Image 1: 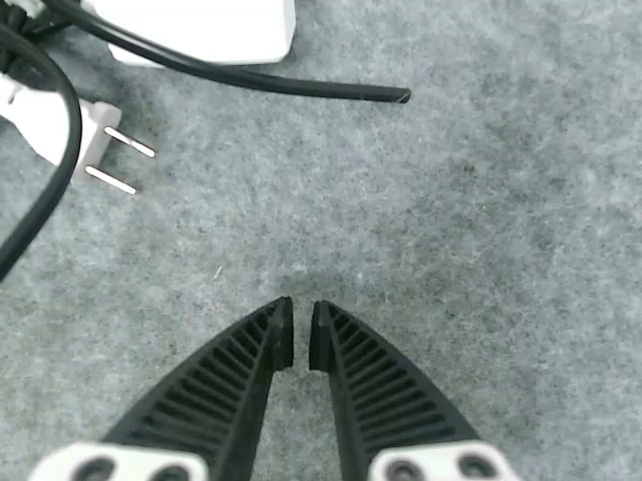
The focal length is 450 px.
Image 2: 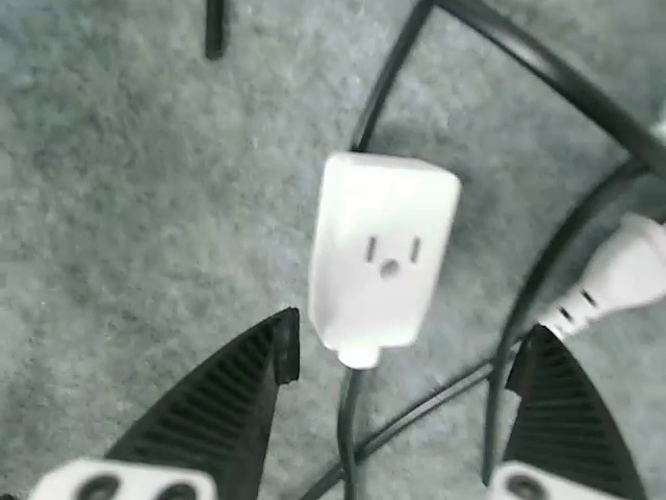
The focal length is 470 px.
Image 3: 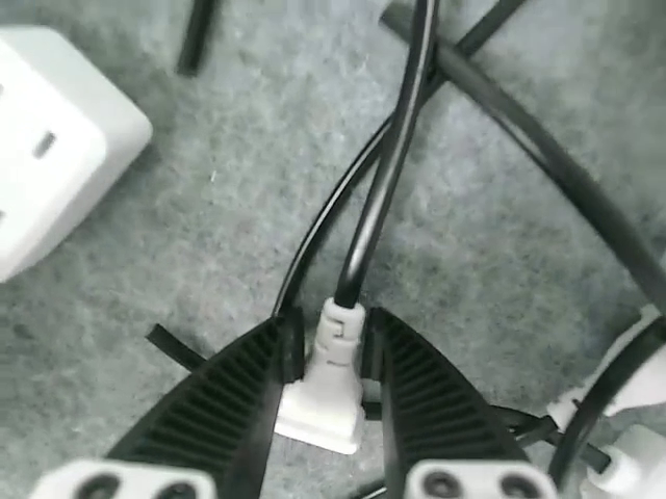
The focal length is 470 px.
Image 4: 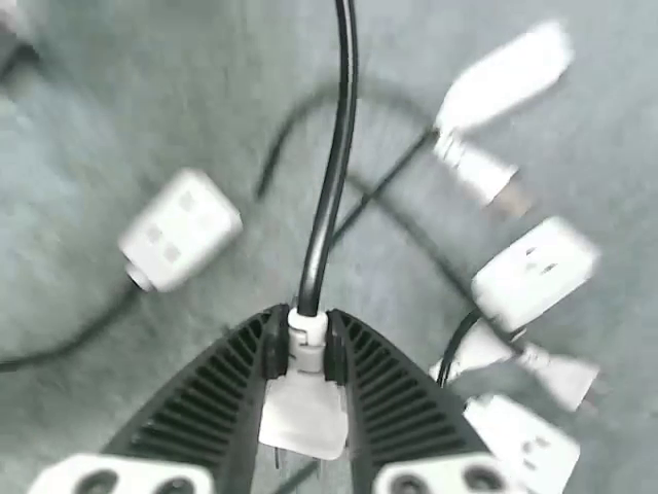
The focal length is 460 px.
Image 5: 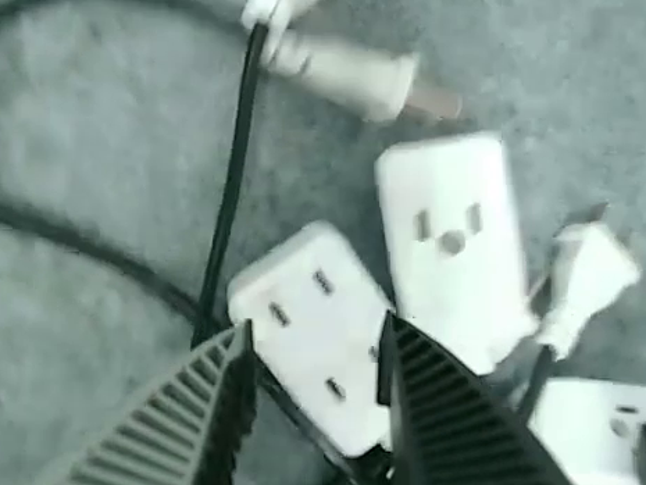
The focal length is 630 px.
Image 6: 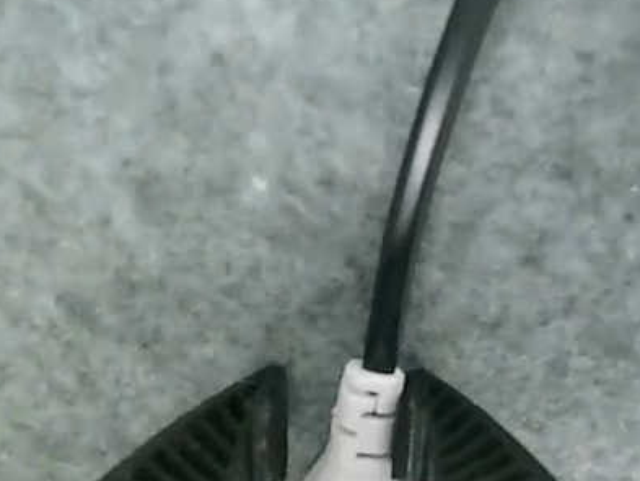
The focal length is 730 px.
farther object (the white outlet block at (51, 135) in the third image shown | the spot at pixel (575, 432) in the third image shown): The spot at pixel (575, 432) in the third image shown.
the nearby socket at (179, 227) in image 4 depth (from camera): 0.216 metres.
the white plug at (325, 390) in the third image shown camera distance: 0.117 metres.
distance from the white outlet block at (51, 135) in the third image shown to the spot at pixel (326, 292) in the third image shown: 0.069 metres.
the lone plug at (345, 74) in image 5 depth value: 0.149 metres.
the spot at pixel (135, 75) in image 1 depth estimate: 0.142 metres.
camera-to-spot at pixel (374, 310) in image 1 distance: 0.141 metres.
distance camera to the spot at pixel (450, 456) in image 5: 0.087 metres.
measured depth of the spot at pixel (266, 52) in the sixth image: 0.100 metres.
